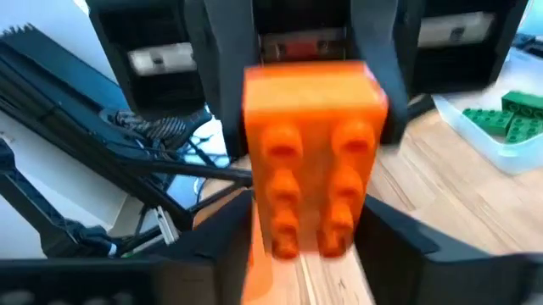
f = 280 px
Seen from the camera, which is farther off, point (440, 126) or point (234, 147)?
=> Point (440, 126)
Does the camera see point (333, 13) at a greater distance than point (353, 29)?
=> Yes
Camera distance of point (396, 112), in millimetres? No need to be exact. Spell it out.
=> Sixty-five millimetres
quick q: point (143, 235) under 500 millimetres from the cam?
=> No
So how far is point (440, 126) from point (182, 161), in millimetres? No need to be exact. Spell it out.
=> Four hundred sixty-seven millimetres
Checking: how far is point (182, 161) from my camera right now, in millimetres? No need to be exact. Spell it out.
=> Five hundred twenty-two millimetres
